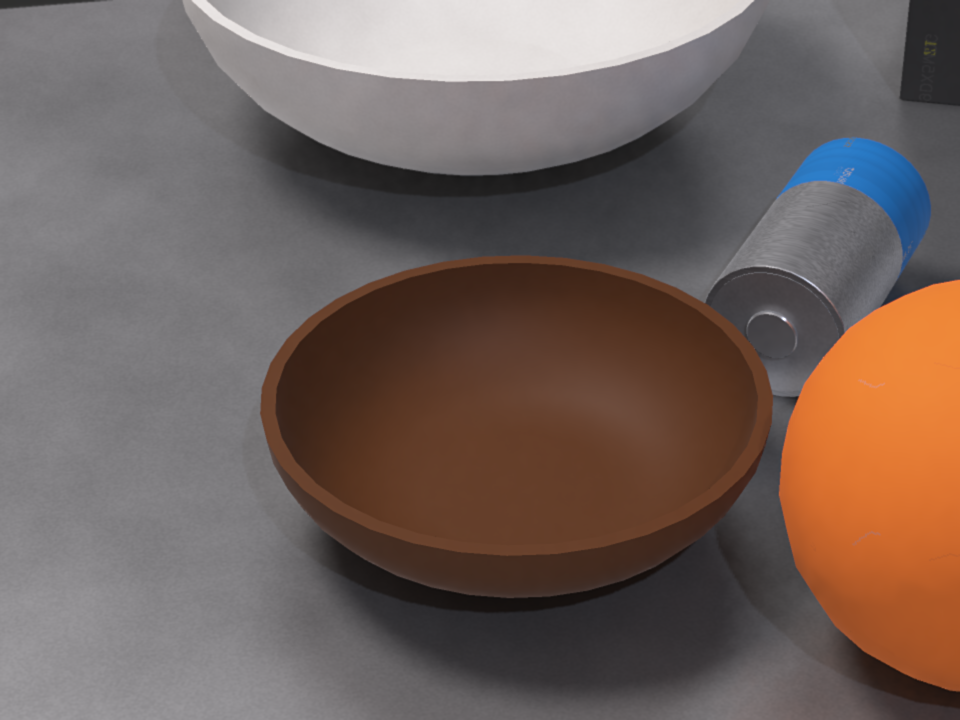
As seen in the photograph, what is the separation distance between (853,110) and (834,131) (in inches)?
0.50

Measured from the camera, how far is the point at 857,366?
1.384ft

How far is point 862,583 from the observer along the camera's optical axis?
1.362 ft

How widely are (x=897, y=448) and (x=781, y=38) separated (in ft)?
0.902

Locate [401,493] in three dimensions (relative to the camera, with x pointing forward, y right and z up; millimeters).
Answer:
(488, -16, -27)

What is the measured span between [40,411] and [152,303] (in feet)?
0.153

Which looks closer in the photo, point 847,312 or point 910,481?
point 910,481

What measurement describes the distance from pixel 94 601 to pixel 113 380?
2.97 inches

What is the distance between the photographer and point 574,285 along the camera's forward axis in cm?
51.5

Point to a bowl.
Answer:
(516, 423)

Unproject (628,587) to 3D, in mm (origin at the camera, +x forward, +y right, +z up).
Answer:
(470, 29, -45)

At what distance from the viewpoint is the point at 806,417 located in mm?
428

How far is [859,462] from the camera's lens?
0.412 metres

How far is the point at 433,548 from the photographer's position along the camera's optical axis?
0.436 metres

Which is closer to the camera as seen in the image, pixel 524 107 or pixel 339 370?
pixel 339 370

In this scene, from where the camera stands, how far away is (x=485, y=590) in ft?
1.457

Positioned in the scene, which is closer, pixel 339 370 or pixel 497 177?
pixel 339 370

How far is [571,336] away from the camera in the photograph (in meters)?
0.516
